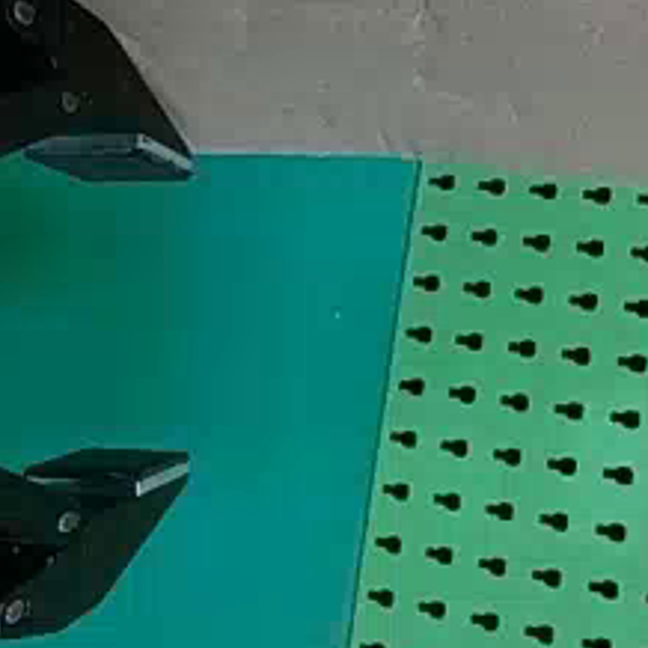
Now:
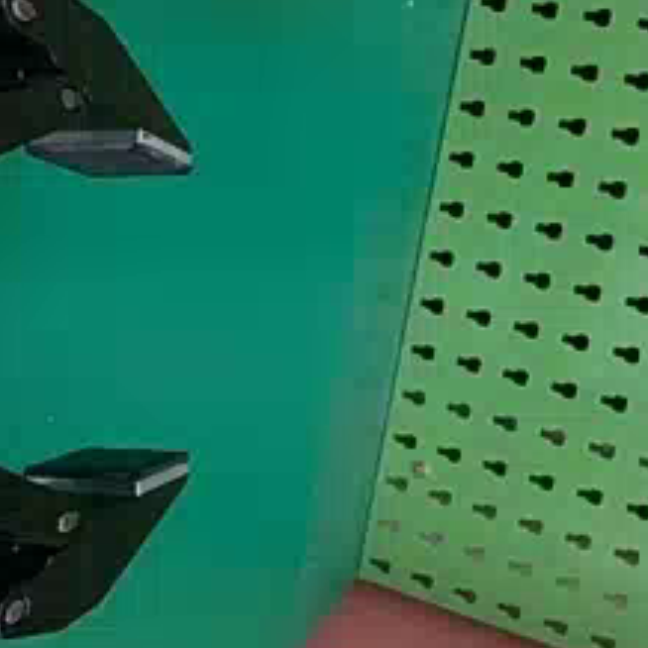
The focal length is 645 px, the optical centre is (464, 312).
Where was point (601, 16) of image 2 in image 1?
[538, 241]
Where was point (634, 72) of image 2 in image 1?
[576, 297]
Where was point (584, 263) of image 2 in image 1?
[548, 492]
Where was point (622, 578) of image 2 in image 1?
out of view
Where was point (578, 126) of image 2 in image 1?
[526, 349]
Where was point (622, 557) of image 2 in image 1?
out of view
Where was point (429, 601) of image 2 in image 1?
out of view
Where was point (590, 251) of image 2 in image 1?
[553, 479]
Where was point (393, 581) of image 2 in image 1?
out of view
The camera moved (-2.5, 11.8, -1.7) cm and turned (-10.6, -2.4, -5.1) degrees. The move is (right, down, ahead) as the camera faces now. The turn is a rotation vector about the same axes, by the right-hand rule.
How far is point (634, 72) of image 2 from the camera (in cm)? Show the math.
Match in image 1: (576, 297)
Lens distortion: small
With the camera's turn undone = (576, 297) rotated by (10.6, 2.4, 5.1) degrees = (613, 187)
Shift in y = 187 - 72 = 115 px
Pixels from centre = 187 - 312 = -125 px
Depth = (focal length * move down - pixels from centre * move ahead) / shift = (645 * 11.8 - (-125) * (-1.7)) / 115 = (7611 - 212.5) / 115 = 7398.5 / 115 = 64.3 cm
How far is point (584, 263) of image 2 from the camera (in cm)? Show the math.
Match in image 1: (548, 492)
Lens distortion: small
With the camera's turn undone = (548, 492) rotated by (10.6, 2.4, 5.1) degrees = (562, 377)
Shift in y = 377 - 263 = 114 px
Pixels from centre = 377 - 312 = 65 px
Depth = (focal length * move down - pixels from centre * move ahead) / shift = (645 * 11.8 - 65 * (-1.7)) / 114 = (7611 - (-110.5)) / 114 = 7721.5 / 114 = 67.7 cm
